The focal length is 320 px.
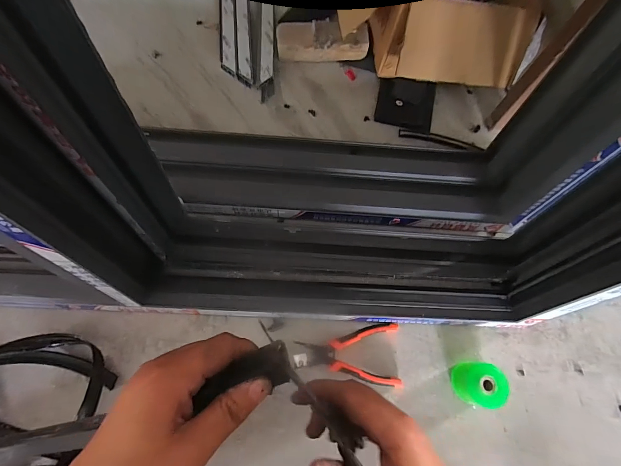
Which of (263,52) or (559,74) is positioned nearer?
(559,74)

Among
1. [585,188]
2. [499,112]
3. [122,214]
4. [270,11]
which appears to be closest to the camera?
[122,214]

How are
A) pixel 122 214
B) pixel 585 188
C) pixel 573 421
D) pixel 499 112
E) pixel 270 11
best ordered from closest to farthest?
pixel 122 214 → pixel 585 188 → pixel 573 421 → pixel 499 112 → pixel 270 11

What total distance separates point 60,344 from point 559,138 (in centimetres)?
77.6

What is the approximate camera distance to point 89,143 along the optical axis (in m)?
0.307

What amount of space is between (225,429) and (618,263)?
427 mm

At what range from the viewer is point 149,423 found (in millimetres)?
173

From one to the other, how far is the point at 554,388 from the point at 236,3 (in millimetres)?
1000

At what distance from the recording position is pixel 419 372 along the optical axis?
508mm

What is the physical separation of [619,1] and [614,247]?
26.8 cm

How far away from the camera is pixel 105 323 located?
50.2 centimetres

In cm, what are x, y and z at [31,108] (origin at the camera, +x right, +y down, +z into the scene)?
(-21.5, -9.6, 24.4)

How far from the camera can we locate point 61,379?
482mm

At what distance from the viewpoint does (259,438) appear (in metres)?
0.471

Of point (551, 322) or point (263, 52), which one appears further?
point (263, 52)

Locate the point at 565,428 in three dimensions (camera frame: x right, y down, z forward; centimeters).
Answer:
(39.4, 30.3, 49.1)

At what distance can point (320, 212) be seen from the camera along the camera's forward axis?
22.26 inches

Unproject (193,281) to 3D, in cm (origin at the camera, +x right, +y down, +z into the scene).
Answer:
(-18.3, 7.6, 49.7)

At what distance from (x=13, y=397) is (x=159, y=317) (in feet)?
0.769

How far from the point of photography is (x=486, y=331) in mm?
536

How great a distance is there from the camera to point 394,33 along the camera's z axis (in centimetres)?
58.4

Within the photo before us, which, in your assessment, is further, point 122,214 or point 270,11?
point 270,11

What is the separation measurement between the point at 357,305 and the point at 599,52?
1.446ft
